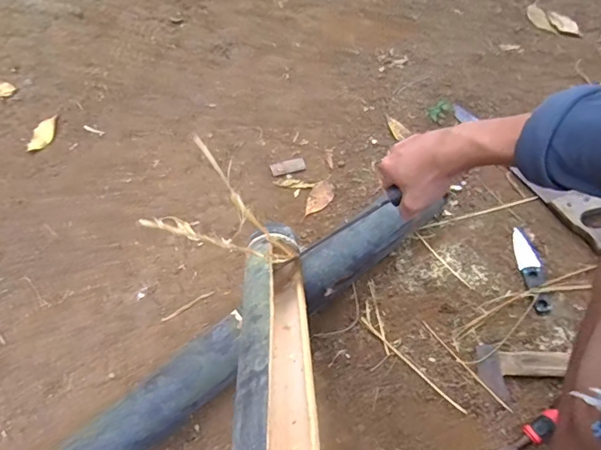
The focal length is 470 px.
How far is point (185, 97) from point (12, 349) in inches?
23.08

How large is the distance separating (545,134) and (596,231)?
0.476 metres

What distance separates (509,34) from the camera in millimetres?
1096

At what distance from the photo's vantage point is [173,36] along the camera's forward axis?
1087mm

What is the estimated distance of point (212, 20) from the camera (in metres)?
1.117

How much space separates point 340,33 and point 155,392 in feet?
2.835

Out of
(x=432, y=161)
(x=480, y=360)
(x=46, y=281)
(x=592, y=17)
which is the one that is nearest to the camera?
(x=432, y=161)

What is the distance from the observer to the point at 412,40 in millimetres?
1095

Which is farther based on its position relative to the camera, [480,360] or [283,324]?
[480,360]

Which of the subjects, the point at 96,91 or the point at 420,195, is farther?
the point at 96,91

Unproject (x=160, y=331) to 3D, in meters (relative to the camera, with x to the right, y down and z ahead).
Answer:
(-0.229, 0.176, 0.754)

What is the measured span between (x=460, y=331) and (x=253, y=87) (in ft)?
2.097

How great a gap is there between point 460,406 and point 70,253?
2.270 ft

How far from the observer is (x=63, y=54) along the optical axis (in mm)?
1047

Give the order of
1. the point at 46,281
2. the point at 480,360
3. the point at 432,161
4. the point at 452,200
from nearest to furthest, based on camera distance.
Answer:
the point at 432,161
the point at 480,360
the point at 46,281
the point at 452,200

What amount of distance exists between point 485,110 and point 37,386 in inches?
37.84

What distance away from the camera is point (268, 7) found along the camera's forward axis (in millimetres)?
1147

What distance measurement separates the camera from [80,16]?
1.123m

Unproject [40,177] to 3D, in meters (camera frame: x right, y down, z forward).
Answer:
(-0.505, -0.092, 0.896)

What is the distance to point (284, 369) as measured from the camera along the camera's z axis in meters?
0.549

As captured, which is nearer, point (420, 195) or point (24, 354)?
point (420, 195)

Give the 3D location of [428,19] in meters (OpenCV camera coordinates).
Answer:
(0.291, -0.469, 1.132)

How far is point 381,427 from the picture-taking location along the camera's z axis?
0.680m
